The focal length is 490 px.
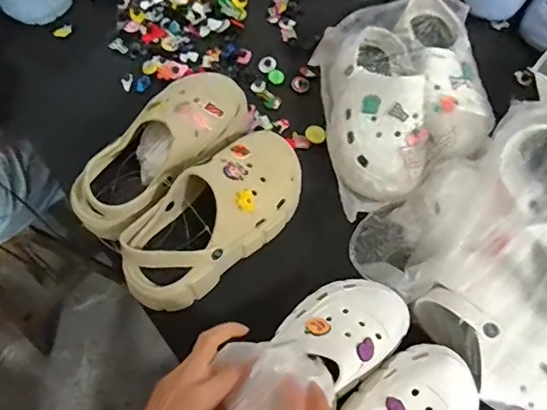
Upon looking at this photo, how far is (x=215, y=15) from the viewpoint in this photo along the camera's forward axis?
786 mm

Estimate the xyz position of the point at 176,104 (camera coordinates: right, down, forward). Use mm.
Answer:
(-121, -123, 614)

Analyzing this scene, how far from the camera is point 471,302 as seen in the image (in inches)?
20.77

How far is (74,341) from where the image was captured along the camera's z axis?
1.318 metres

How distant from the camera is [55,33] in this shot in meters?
0.763

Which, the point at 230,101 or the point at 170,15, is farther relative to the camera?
the point at 170,15

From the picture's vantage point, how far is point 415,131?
634 millimetres

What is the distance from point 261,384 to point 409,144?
35.9 centimetres

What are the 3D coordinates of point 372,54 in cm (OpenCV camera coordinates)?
(13.4, -20.4, 68.6)

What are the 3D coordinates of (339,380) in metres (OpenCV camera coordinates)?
(0.066, 0.176, 0.476)

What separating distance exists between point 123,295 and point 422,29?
3.384ft

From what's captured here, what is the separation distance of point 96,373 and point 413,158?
106.2cm

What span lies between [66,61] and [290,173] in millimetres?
458

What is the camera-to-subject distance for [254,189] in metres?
0.587

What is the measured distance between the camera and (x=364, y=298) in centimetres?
55.4

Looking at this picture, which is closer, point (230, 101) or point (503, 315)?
point (503, 315)

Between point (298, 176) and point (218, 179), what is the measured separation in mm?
119

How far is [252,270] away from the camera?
0.708 meters

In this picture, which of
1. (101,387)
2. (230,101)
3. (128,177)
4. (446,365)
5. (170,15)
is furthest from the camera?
(101,387)

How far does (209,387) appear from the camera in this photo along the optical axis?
1.404 feet

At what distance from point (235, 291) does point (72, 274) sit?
2.346 feet

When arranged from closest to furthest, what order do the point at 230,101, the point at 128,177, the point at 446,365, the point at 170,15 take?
the point at 446,365
the point at 128,177
the point at 230,101
the point at 170,15
